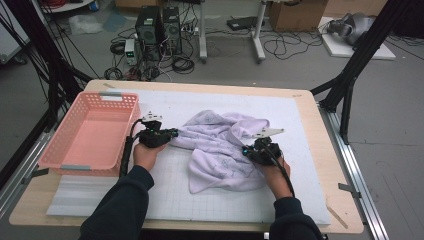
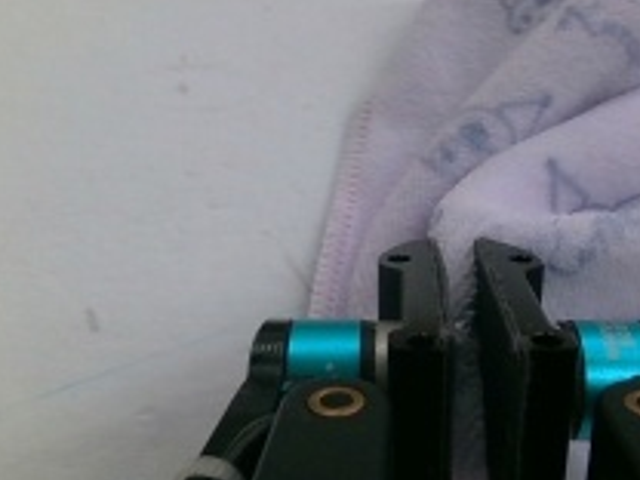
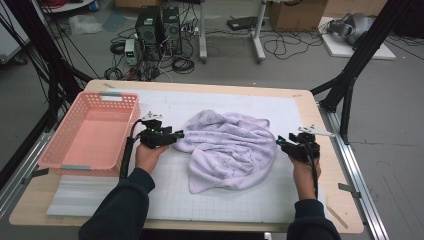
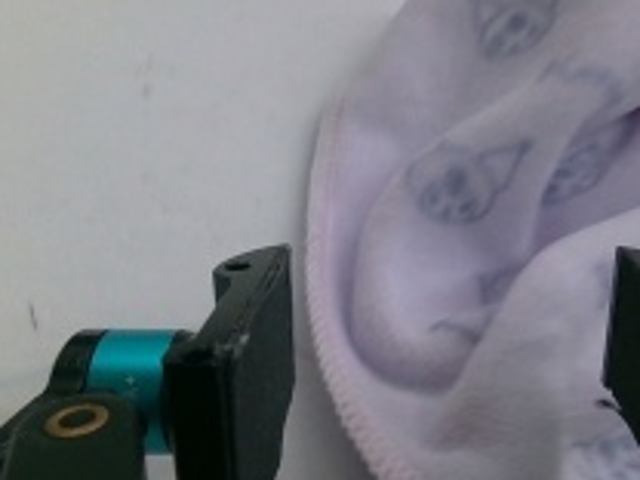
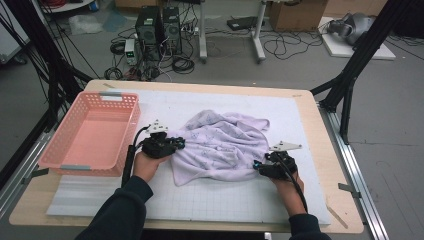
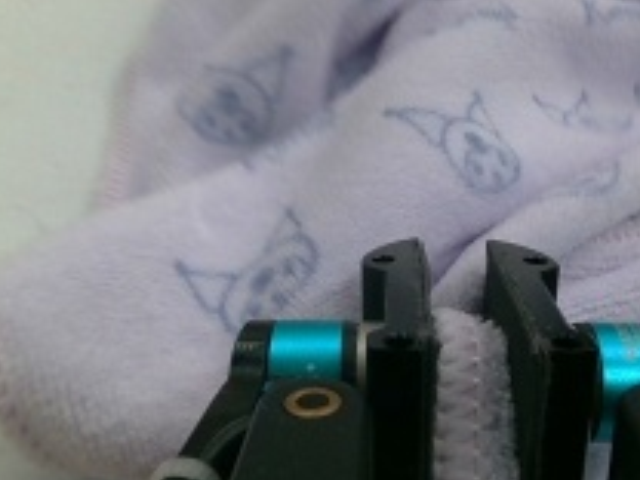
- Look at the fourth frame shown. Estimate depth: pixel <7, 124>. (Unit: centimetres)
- Approx. 16.4cm
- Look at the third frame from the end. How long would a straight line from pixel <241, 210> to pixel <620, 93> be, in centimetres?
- Approx. 9.9cm
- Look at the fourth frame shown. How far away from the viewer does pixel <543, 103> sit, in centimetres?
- Approx. 15.6cm
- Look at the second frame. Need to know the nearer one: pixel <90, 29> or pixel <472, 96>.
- Pixel <472, 96>
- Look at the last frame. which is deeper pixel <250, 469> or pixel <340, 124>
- Pixel <340, 124>
